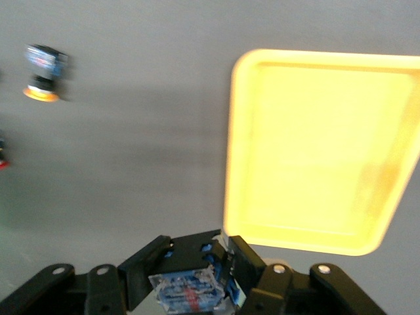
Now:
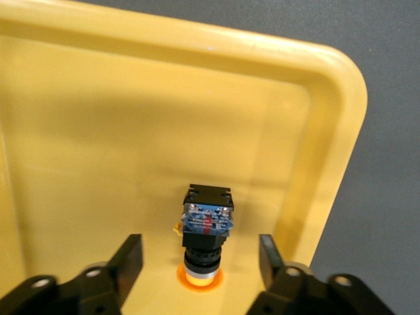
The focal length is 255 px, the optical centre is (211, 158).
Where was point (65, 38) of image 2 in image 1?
[294, 65]
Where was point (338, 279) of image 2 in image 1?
on the gripper
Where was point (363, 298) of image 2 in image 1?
on the gripper
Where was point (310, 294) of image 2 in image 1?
on the gripper
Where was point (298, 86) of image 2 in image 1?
[408, 74]
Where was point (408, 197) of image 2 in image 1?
out of view
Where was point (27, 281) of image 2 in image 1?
on the gripper
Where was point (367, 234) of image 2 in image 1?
out of view
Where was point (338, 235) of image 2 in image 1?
out of view
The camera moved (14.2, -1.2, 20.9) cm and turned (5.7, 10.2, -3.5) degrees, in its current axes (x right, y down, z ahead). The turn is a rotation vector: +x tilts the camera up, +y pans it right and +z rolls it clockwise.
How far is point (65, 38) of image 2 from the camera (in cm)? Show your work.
In image 1: (294, 65)
Lens distortion: small
With the camera's turn undone = (294, 65) rotated by (-5.7, -10.2, 3.5) degrees = (249, 100)
Parallax in x = 249 - 65 = 184 px
Pixels from centre = 249 - 211 = 38 px
Depth = (focal length · move right - pixels from centre · move ahead) / parallax = (255 · 14.2 - 38 · 20.9) / 184 = (3621 - 794.2) / 184 = 2826.8 / 184 = 15.4 cm
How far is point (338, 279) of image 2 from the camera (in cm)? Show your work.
In image 1: it moves with the camera, so can't triangulate
Estimated depth ≈ 10.3 cm
